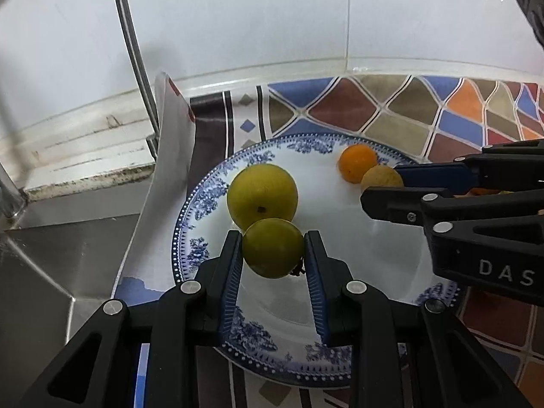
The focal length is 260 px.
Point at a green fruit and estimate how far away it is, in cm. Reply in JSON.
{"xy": [272, 244], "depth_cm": 11.6}
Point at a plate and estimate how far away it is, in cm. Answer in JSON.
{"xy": [274, 341], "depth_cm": 12.3}
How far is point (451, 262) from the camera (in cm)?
6.0
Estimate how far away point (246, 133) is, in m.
0.29
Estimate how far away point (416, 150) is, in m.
0.25
